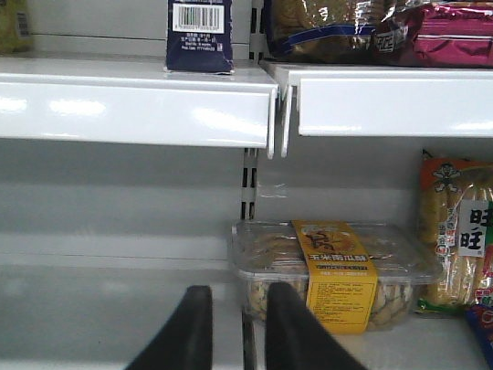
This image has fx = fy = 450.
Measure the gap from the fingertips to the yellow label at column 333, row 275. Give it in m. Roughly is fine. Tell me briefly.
It measures 0.38 m.
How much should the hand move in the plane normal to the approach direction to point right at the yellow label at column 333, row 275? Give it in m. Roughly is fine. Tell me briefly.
Shift 0.11 m right and 0.17 m down.
